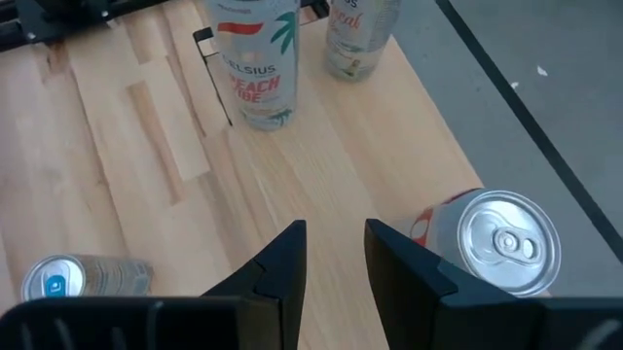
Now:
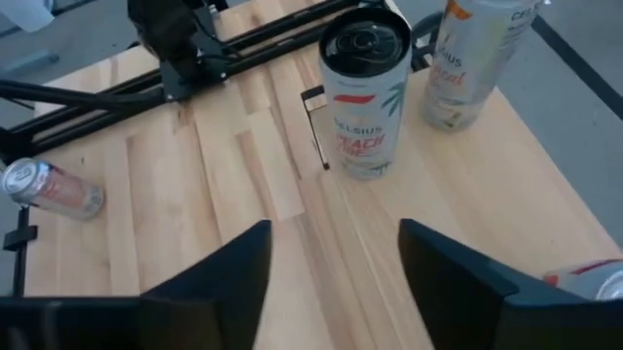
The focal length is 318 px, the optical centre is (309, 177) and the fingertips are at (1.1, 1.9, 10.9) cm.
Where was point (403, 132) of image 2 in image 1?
[306, 82]
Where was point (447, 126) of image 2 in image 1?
[347, 75]
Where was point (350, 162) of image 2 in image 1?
[248, 110]
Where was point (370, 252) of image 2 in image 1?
[273, 205]
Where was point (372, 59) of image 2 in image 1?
out of view
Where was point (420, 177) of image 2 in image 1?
[323, 129]
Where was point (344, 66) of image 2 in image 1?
out of view
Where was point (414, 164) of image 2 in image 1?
[316, 115]
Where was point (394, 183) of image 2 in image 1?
[297, 134]
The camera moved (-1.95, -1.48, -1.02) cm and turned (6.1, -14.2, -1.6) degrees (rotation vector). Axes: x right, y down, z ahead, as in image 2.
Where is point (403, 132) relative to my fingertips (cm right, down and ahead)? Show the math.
Match in image 1: (306, 82)
Lens distortion: small, but the parallax is too slight for a reliable depth
Estimated depth ≈ 33.2 cm
Right of the camera = (x − centre x) × depth / focal length = (403 − 309) × 33.2 / 318 = 9.8 cm
Down from the camera = (y − centre y) × depth / focal length = (132 − 177) × 33.2 / 318 = -4.7 cm
Offset = (right, down, depth) − fingertips = (9.8, -4.7, 33.2) − (1.1, 1.9, 10.9) = (8.7, -6.6, 22.3) cm
Between the fingers? no
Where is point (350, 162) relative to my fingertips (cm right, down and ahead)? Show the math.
Match in image 1: (248, 110)
Lens distortion: small
Corrected for the turn = (248, 110) rotated by (-6.1, 14.2, 1.6) degrees = (329, 145)
Shift in x = 329 − 350 = -21 px
Pixels from centre = 329 − 309 = 20 px
Depth = (focal length × move right − pixels from centre × move ahead) / shift = (318 × (-1.95) − 20 × (-1.02)) / (-21) = (-620.1 − (-20.4)) / (-21) = -599.7 / (-21) = 28.6 cm
Right of the camera = (x − centre x) × depth / focal length = (350 − 309) × 28.6 / 318 = 3.7 cm
Down from the camera = (y − centre y) × depth / focal length = (162 − 177) × 28.6 / 318 = -1.3 cm
Offset = (right, down, depth) − fingertips = (3.7, -1.3, 28.6) − (1.1, 1.9, 10.9) = (2.6, -3.2, 17.7) cm
Between the fingers? no
